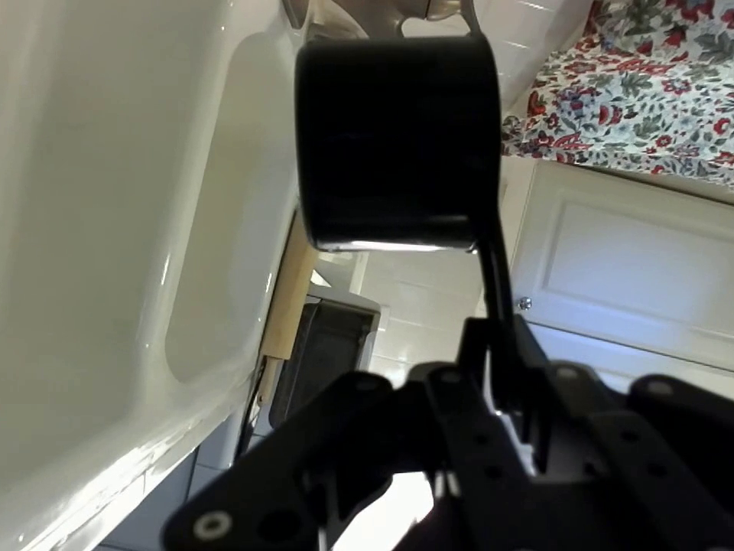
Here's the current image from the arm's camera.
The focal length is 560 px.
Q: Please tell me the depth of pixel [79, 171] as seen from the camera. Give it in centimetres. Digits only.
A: 55.1
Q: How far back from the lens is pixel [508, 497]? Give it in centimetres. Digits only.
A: 8.0
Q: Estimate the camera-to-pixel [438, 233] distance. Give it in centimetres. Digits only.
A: 15.3
